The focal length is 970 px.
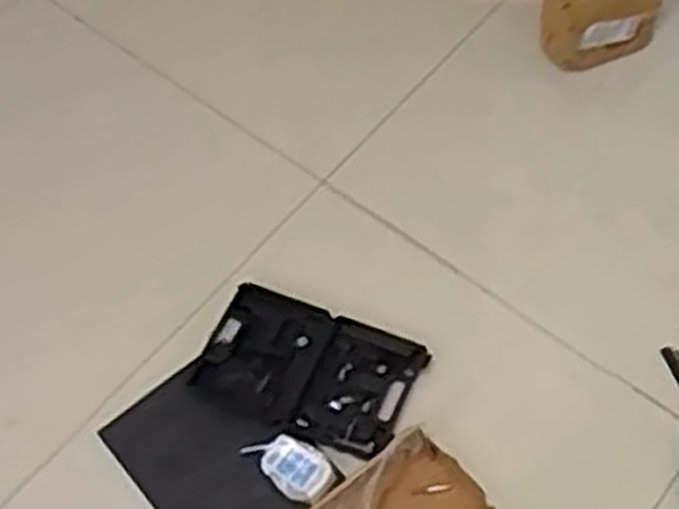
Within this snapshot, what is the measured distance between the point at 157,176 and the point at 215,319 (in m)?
0.357

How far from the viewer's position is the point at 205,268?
67.87 inches

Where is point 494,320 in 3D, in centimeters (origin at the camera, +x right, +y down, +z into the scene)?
(26.5, 11.4, 164.7)

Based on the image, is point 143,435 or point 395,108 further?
point 395,108

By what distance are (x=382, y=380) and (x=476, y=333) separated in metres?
0.191

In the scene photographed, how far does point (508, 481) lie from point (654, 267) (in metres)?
0.464

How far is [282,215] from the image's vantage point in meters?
1.781

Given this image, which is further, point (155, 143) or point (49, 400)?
point (155, 143)

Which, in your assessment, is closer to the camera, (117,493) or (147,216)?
(117,493)

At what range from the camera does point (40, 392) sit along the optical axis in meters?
1.643

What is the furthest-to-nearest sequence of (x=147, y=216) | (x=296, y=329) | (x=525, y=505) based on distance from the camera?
(x=147, y=216), (x=296, y=329), (x=525, y=505)

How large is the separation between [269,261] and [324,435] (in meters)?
0.339

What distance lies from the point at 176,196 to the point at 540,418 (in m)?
0.772

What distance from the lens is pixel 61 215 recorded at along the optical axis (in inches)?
72.51

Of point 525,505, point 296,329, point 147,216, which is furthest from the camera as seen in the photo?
point 147,216

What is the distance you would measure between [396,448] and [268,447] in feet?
0.694

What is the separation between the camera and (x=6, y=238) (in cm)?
181.4

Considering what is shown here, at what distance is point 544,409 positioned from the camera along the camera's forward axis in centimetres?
155.3

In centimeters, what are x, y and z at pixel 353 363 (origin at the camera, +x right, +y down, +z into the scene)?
(2.3, 17.7, 159.7)

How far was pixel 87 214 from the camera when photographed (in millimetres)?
1832

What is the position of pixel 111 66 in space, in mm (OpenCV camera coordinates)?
(-472, -392, 2116)

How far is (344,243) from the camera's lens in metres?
1.750

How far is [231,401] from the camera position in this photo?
1.591m
